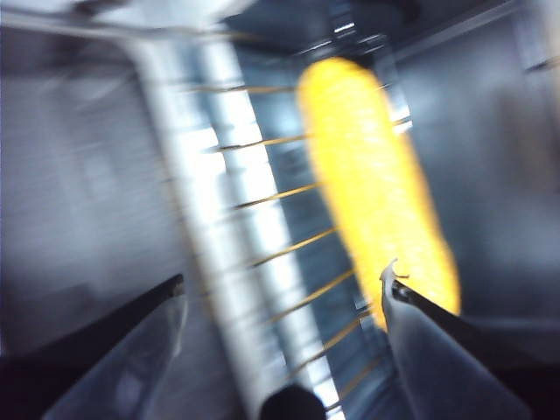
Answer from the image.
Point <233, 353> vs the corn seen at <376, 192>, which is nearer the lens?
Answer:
That's the corn seen at <376, 192>.
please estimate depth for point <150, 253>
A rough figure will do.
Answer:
I'd say 8 in.
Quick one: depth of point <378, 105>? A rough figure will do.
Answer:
It's 8 in away.
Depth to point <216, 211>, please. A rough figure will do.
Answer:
Approximately 9 in.
